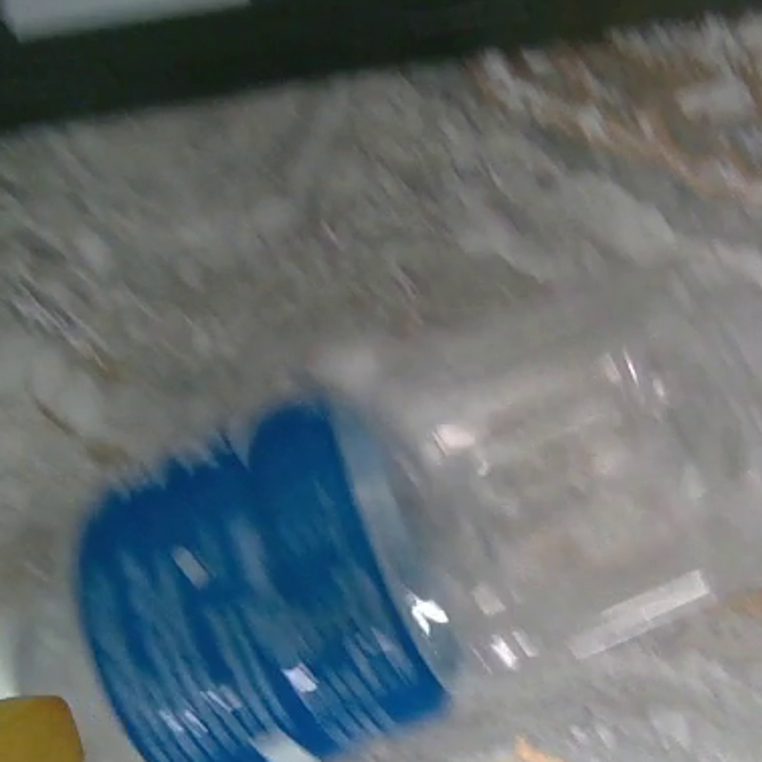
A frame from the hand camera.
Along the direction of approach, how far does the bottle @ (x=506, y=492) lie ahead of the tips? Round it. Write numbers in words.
nine centimetres
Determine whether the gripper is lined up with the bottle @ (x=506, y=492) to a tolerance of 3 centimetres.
yes
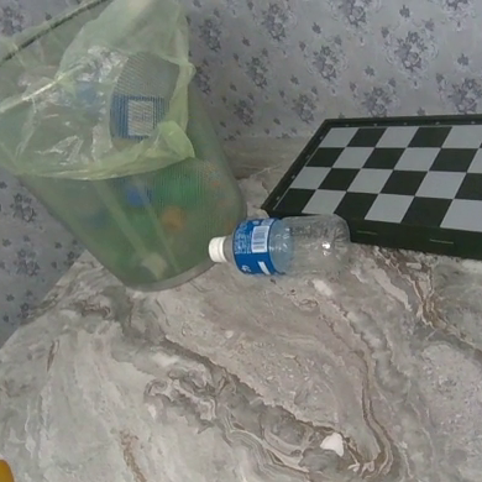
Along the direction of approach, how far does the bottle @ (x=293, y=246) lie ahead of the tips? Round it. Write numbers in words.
forty-one centimetres
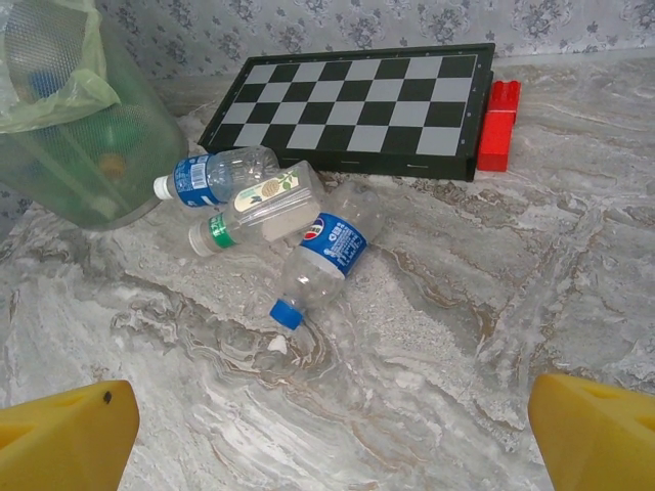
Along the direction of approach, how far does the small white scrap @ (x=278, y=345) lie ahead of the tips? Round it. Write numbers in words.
twenty-five centimetres
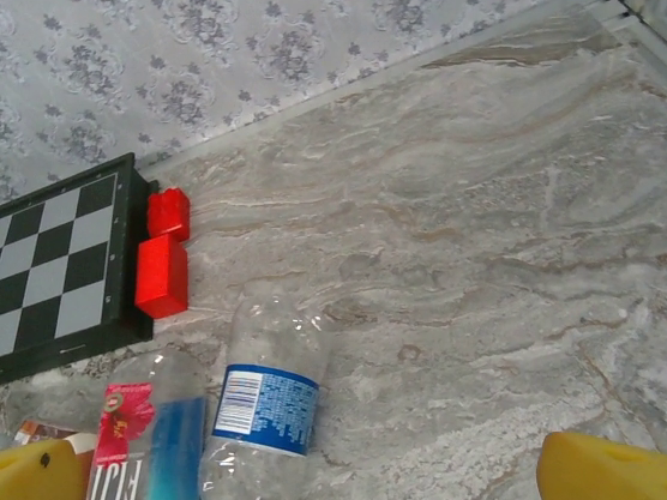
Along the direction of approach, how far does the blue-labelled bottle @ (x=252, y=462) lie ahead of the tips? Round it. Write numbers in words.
eleven centimetres
